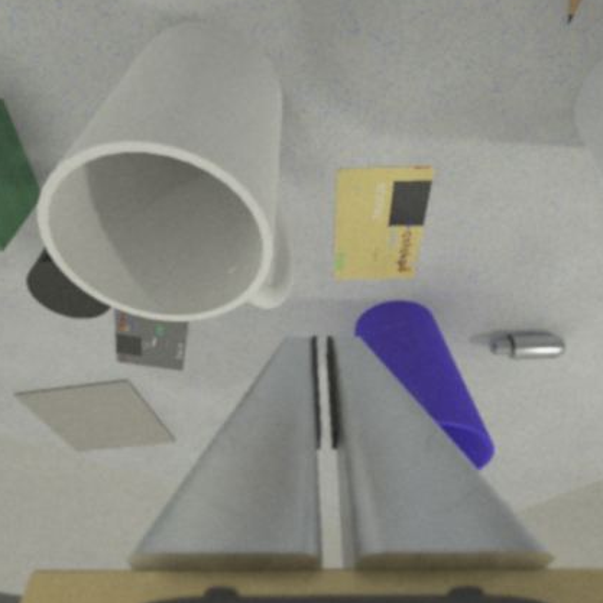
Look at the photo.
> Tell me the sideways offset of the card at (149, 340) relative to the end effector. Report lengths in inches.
4.7 left
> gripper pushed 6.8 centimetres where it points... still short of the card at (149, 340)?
Yes
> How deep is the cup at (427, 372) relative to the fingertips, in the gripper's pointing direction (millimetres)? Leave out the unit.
90
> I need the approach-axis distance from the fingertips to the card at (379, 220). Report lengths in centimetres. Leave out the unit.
15.4
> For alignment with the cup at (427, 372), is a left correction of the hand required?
No
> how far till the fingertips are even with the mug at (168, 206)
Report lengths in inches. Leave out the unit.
4.2
